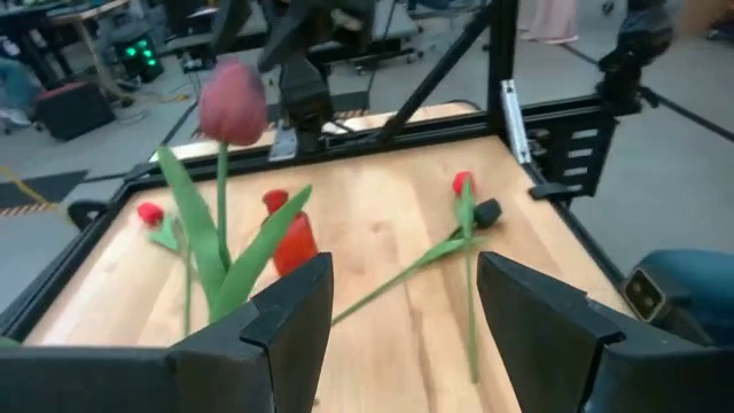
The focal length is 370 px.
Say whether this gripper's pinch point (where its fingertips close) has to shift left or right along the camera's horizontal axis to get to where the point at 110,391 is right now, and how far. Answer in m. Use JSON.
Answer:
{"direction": "left", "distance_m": 0.035}

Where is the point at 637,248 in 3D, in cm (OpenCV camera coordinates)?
(111.7, 15.9, 153.9)

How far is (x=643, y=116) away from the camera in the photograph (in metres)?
2.383

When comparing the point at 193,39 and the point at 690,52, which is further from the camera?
the point at 690,52

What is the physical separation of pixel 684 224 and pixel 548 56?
2279 millimetres

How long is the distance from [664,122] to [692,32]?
1.636m

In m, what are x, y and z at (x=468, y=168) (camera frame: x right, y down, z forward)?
(0.170, -0.073, 0.643)

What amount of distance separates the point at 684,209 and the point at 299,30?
2027 millimetres

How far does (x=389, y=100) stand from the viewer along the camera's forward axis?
309.2cm

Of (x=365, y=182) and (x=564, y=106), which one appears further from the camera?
(x=564, y=106)

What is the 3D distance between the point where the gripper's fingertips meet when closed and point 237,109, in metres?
0.133

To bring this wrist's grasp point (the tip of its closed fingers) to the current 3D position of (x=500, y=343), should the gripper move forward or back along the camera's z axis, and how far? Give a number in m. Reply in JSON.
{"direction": "back", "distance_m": 0.018}

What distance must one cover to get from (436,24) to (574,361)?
4.225m

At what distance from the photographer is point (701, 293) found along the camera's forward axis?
34.9 cm

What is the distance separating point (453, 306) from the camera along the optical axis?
425 millimetres

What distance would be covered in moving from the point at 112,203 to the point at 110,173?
8.191 ft

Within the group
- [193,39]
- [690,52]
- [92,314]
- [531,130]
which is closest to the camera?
[92,314]

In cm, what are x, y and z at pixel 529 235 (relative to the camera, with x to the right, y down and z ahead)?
(21.3, 3.4, 49.6)

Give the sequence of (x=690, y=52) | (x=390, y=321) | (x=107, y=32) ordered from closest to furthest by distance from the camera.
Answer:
(x=390, y=321), (x=690, y=52), (x=107, y=32)

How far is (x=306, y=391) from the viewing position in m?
0.081

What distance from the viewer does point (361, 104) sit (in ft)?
9.994

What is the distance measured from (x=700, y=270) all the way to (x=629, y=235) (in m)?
1.472

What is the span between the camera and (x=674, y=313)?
13.44 inches

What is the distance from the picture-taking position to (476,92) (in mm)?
2919

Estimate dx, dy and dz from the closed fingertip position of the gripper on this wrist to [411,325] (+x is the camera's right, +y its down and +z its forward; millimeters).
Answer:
(36, 109, 304)

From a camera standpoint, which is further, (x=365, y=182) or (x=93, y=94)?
(x=93, y=94)

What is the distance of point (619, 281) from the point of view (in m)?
0.420
